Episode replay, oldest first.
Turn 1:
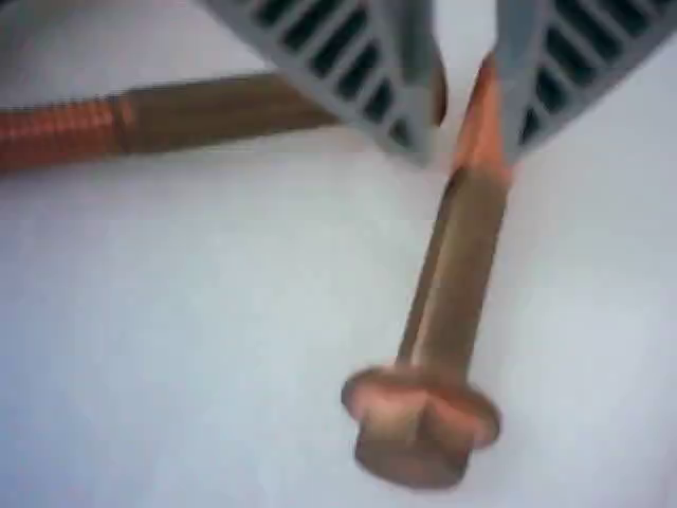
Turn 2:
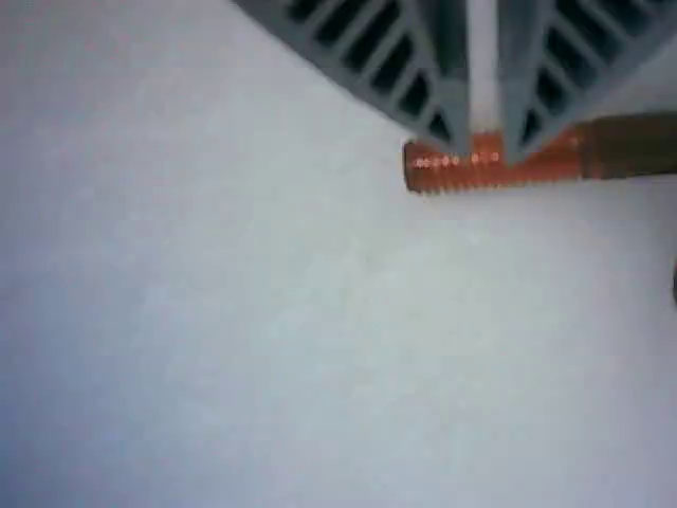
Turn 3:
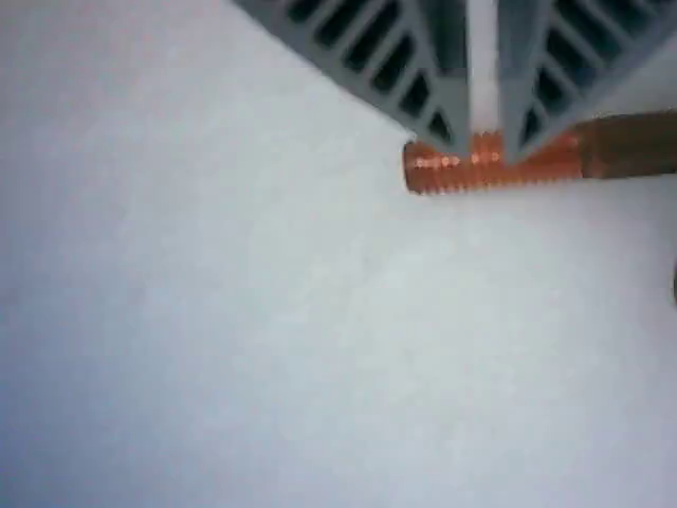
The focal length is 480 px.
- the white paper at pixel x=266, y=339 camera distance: 18.7 cm.
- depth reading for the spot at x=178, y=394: 18.1 cm.
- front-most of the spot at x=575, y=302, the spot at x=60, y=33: The spot at x=575, y=302.
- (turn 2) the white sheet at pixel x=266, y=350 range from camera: 18.7 cm.
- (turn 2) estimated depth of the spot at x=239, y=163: 21.8 cm.
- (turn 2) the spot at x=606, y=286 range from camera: 19.0 cm.
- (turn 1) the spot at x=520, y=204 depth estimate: 14.9 cm.
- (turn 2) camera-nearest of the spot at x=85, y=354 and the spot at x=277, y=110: The spot at x=85, y=354.
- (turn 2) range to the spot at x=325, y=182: 21.2 cm.
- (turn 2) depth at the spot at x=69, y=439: 17.7 cm.
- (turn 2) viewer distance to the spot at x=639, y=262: 19.2 cm.
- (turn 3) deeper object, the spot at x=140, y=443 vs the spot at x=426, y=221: The spot at x=426, y=221.
